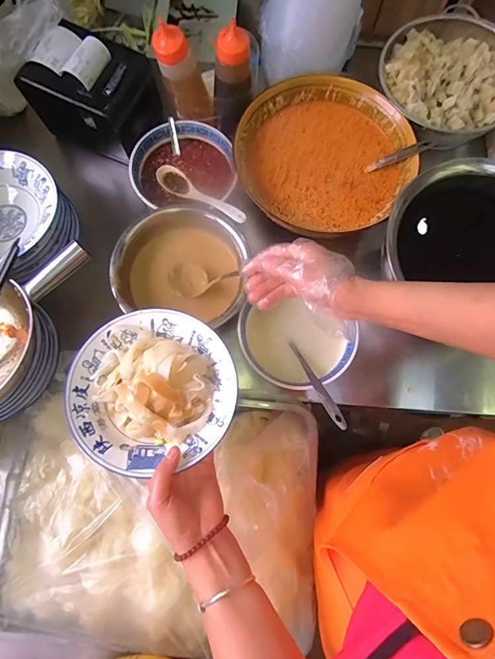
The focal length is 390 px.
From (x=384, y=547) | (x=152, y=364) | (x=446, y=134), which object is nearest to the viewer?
(x=384, y=547)

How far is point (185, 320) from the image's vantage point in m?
0.49

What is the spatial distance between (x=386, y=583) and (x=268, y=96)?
688mm

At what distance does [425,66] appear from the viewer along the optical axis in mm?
664

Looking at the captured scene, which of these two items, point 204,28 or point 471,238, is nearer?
point 471,238

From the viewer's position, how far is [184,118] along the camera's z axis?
0.67 metres

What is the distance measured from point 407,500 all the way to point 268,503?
21.2 centimetres

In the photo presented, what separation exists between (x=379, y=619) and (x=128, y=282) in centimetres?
51.8

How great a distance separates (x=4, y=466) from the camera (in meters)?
0.60

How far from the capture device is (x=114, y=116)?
633 mm

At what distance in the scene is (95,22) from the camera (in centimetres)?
93.2

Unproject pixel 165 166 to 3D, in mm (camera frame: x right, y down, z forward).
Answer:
(-143, -284, 671)

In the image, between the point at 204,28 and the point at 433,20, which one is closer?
the point at 433,20

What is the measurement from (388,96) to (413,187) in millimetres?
211

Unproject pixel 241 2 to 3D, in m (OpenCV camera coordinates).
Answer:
(-0.017, -0.917, 1.081)

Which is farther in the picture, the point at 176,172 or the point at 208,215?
the point at 176,172

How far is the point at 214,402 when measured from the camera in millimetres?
478

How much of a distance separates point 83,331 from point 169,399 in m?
0.43

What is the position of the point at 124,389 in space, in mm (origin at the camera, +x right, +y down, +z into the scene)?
(-146, 71, 457)

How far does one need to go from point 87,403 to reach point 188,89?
19.91 inches

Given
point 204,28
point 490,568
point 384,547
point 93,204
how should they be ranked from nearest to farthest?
point 490,568 → point 384,547 → point 93,204 → point 204,28

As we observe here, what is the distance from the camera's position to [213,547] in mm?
418

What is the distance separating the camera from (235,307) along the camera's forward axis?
1.918 ft
